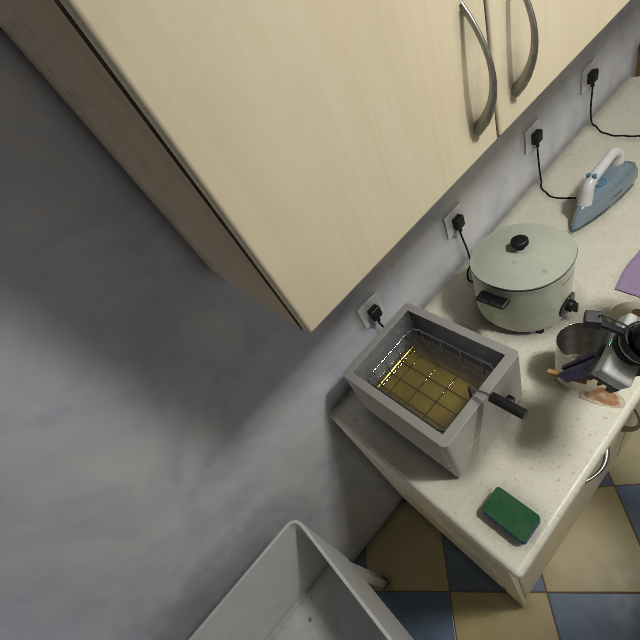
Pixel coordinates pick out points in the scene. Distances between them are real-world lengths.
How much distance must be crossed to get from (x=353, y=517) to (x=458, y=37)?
5.110 ft

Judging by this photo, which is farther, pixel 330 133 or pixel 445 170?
pixel 445 170

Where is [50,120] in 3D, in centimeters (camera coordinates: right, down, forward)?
(-37.0, -27.4, 52.3)

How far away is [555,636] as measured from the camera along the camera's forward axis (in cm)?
129.4

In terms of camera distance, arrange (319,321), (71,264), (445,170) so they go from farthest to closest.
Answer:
(71,264)
(445,170)
(319,321)

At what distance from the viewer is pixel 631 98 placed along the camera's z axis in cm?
147.5

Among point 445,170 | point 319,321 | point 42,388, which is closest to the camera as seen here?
point 319,321

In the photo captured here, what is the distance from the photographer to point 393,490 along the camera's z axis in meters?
1.672

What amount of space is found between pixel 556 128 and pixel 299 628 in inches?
73.59

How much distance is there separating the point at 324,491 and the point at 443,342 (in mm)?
707

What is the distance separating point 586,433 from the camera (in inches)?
33.52

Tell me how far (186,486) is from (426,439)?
0.580 metres

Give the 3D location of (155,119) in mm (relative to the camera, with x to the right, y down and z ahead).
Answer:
(-136, -166, 315)

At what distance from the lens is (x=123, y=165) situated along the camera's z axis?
57.5 cm

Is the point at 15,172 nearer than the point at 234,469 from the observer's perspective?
Yes

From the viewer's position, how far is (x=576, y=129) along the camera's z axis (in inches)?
57.87

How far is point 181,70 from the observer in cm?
31.2

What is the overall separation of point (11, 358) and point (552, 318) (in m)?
1.168

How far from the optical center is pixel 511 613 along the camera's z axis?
54.12 inches

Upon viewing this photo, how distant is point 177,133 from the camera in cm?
32.7

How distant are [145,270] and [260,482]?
0.704 m

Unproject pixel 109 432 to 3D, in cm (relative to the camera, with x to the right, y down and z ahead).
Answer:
(-41.3, 22.1, 74.7)

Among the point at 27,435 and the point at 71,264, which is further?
the point at 27,435
